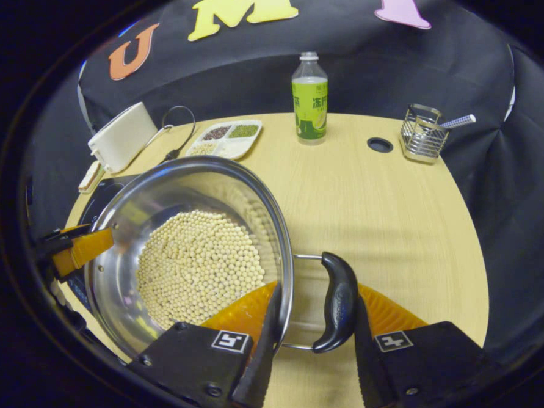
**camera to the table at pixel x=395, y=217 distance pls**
24.4 cm

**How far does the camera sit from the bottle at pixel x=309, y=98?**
29.1 cm

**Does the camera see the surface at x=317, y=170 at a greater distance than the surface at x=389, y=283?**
Yes

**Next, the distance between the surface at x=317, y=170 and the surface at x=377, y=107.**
40.7 cm

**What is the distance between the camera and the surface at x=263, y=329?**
7.8 cm

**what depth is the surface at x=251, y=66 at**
45.4 cm

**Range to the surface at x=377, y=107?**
48.8 cm

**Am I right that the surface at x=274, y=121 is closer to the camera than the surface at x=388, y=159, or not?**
No

